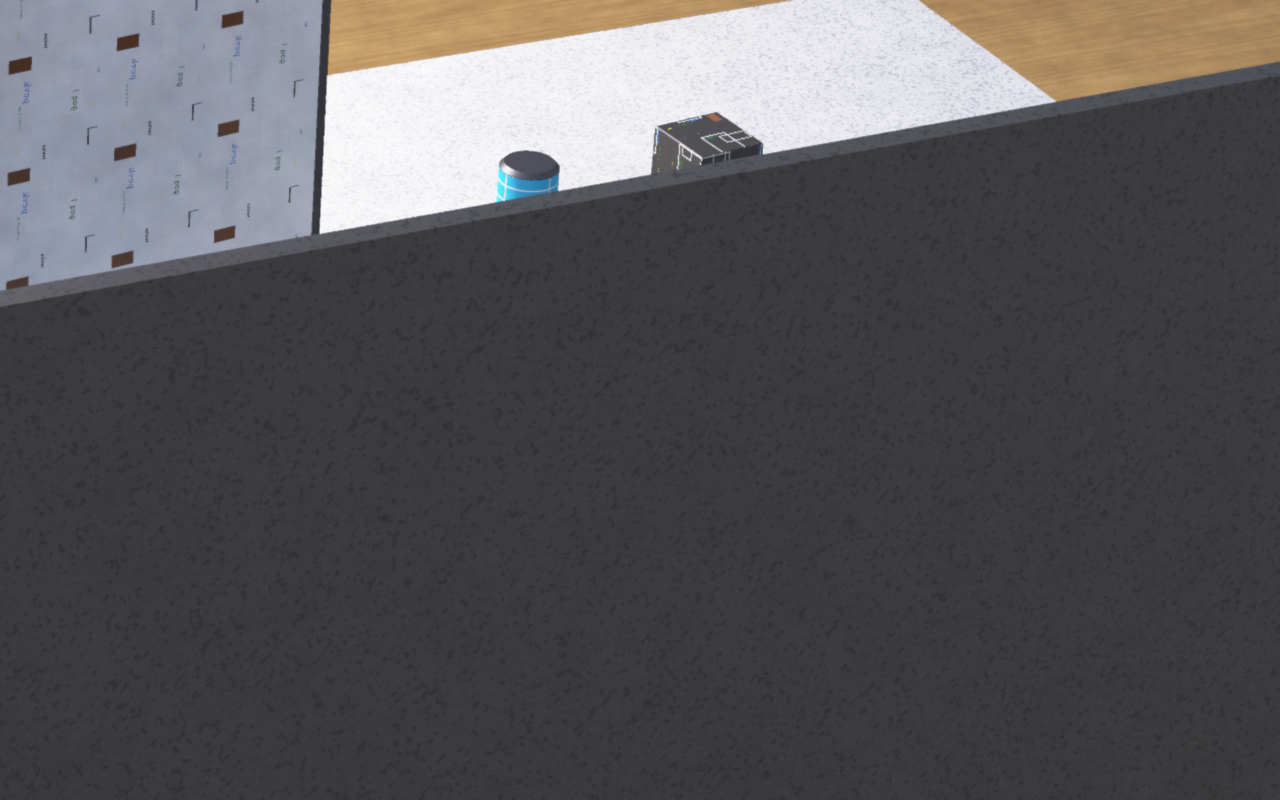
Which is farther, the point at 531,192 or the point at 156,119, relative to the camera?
the point at 531,192

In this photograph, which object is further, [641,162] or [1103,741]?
[641,162]

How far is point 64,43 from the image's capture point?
3497 millimetres

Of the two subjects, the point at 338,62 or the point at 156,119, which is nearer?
the point at 156,119

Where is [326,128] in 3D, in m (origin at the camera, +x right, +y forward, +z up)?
(-0.293, 4.238, 0.254)

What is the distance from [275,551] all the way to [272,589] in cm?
3.0

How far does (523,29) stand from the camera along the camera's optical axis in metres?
6.32

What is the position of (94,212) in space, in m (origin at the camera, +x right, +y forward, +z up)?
(-0.432, 3.588, 0.148)

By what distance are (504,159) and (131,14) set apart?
481mm

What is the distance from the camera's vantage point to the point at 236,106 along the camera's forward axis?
142.79 inches

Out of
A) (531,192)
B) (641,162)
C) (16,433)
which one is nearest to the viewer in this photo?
(16,433)

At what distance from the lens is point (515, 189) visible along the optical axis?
389.1cm

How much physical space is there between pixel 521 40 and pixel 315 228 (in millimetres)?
2583

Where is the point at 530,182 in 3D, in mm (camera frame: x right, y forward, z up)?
(-94, 3885, 186)

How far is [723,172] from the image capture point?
3.10m

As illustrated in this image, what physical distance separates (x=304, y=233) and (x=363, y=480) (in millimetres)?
701

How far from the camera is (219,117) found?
3621 millimetres

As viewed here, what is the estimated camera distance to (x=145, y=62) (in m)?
3.55

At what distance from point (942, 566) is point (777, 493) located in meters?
0.18

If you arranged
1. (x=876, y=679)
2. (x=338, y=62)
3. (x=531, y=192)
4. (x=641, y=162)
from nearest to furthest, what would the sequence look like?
(x=876, y=679) → (x=531, y=192) → (x=641, y=162) → (x=338, y=62)

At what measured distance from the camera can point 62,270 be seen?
3594 millimetres

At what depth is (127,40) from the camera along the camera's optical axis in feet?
11.59

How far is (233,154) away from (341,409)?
0.67 metres
